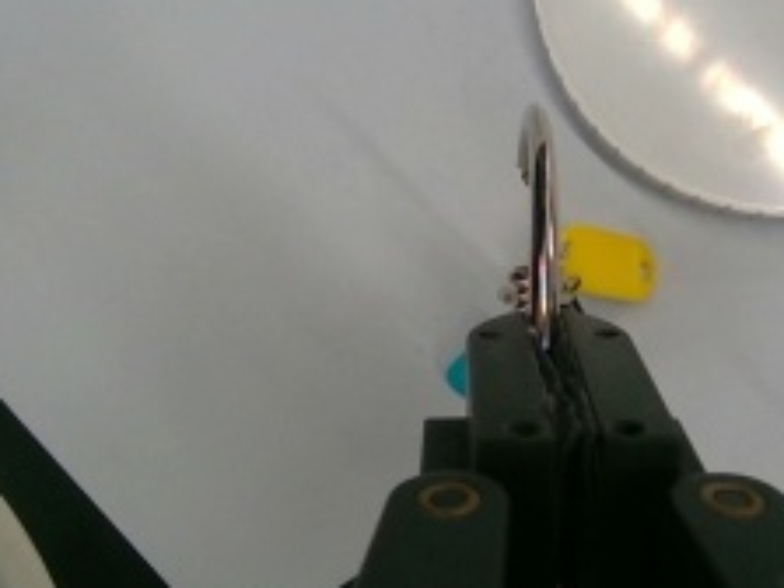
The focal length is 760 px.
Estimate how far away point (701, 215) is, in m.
0.258
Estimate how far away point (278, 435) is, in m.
0.289
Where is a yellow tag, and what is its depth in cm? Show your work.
Location: (607, 253)
Edge pixels: (599, 297), (615, 232)
Span in pixels = sqrt((615 - 599)**2 + (297 - 232)**2) = 67 px
True span ~ 2.3 cm
Distance from the camera = focal length * true span / span in pixels = 760 * 2.3 / 67 = 26.1 cm
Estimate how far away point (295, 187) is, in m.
0.279
